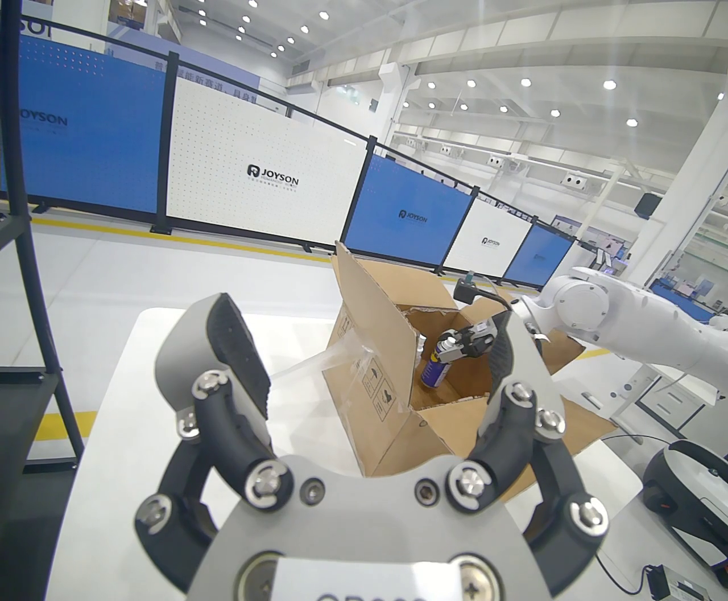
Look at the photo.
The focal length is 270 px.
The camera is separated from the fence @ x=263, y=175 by 2.16 meters.
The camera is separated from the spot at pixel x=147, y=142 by 1.71 meters.
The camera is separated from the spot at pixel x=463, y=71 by 6.06 meters.
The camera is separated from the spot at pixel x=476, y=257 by 3.72 meters.
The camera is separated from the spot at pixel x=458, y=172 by 6.84 meters.
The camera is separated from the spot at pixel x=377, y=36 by 6.21 meters.
